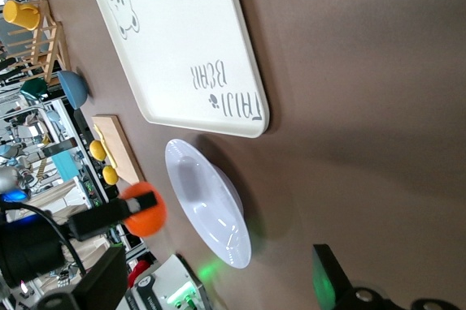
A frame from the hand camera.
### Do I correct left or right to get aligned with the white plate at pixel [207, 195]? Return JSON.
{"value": "left"}

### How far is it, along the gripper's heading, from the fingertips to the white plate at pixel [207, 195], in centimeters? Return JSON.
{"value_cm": 35.1}

